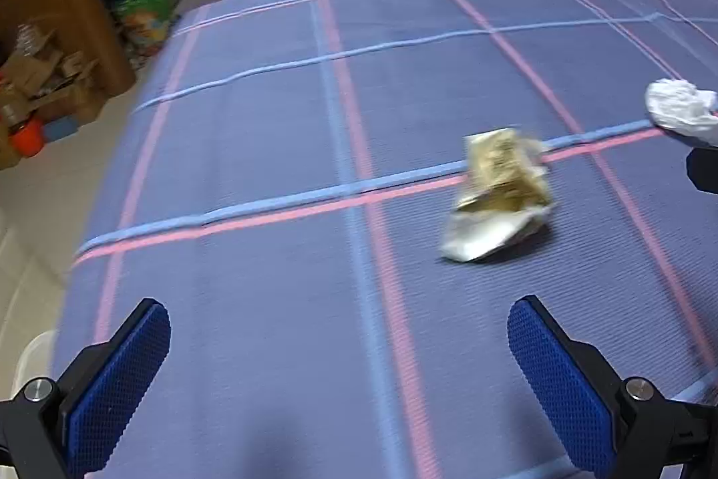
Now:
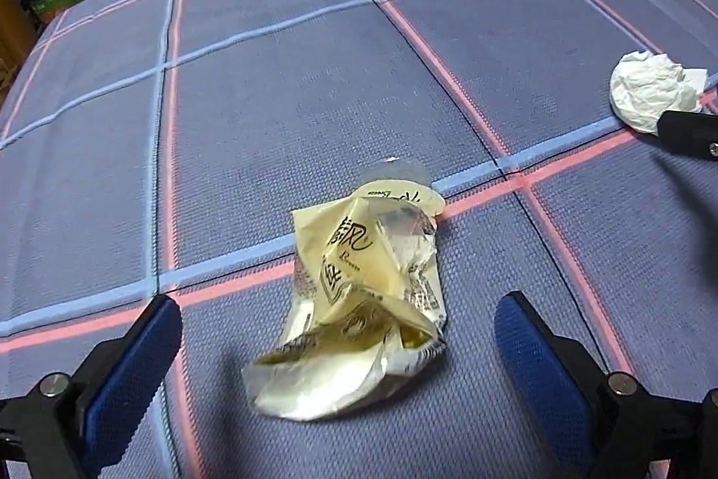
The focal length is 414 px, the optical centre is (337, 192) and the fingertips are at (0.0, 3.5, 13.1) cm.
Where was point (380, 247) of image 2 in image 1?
[522, 155]
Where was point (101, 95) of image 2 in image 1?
[271, 70]
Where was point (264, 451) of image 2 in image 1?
[443, 281]
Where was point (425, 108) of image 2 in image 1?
[529, 101]
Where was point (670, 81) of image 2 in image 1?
[686, 94]
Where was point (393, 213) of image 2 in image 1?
[524, 143]
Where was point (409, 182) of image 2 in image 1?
[527, 136]
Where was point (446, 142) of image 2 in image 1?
[543, 122]
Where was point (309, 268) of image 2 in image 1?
[477, 166]
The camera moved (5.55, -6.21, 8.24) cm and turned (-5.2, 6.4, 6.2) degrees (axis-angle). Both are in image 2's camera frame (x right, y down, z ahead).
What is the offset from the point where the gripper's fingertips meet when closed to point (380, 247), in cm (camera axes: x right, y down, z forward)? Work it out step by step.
Match in image 1: (522, 155)
Lens distortion: small
Without the rotation = (522, 155) rotated by (5.2, -6.4, -6.2) degrees = (464, 102)
Shift in y = 102 - 247 = -145 px
Pixels from centre = 102 - 192 = -90 px
Depth = (focal length × move down - pixels from centre × move ahead) / shift = (414 × (-6.21) - (-90) × 8.24) / (-145) = (-2570.94 - (-741.6)) / (-145) = -1829.34 / (-145) = 12.6 cm
Right of the camera = (x - centre x) × depth / focal length = (380 - 337) × 12.6 / 414 = 1.3 cm
Down from the camera = (y - centre y) × depth / focal length = (247 - 192) × 12.6 / 414 = 1.7 cm
Offset = (right, down, depth) - fingertips = (1.3, 1.7, 12.6) - (0.0, 3.5, 13.1) = (1.3, -1.8, -0.5) cm
Between the fingers? no
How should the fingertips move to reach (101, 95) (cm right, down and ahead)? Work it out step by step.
Match in image 1: (271, 70)
Lens distortion: too large to triangulate
Estimated depth ≈ 25.1 cm
Right of the camera ≈ -16.7 cm
Down from the camera ≈ -6.8 cm
Offset = (right, down, depth) - fingertips = (-16.7, -6.8, 25.1) - (0.0, 3.5, 13.1) = (-16.7, -10.3, 12.0) cm
Between the fingers? no
